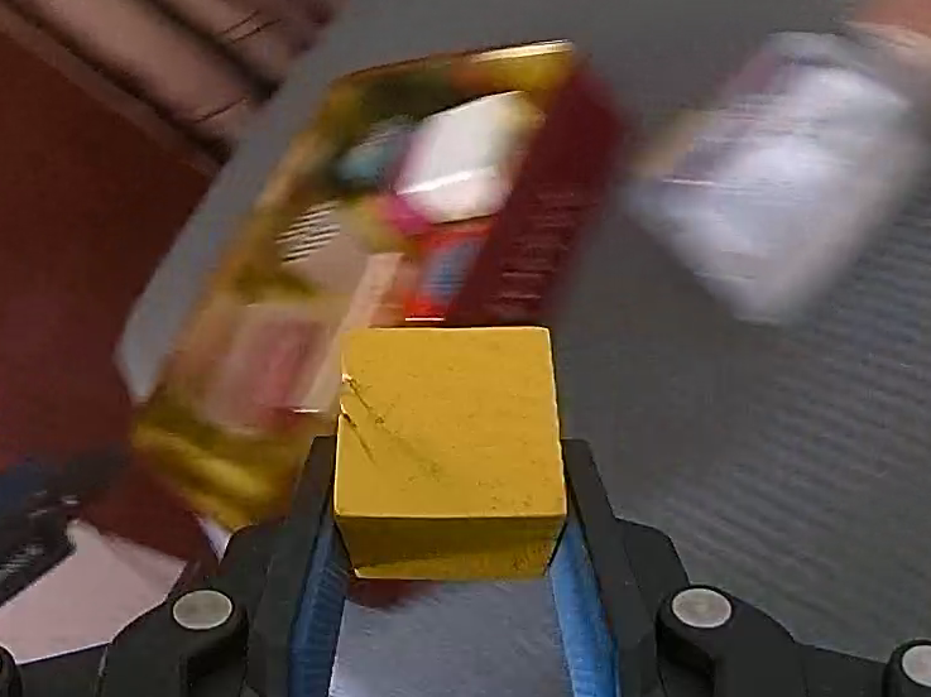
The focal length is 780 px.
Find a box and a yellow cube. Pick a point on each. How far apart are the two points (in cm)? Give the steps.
Box: pixel (222, 427), depth ≈ 35.9 cm
Yellow cube: pixel (447, 484), depth ≈ 9.8 cm
Offset in the image plane ≈ 11.6 cm
Depth offset = 35.9 - 9.8 = 26.1 cm
Total distance = √(offset in the image plane² + depth offset²) = √(11.6² + 26.1²) = 28.6 cm
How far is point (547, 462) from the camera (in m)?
0.099
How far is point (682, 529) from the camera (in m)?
0.215
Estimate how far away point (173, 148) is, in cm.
93.9
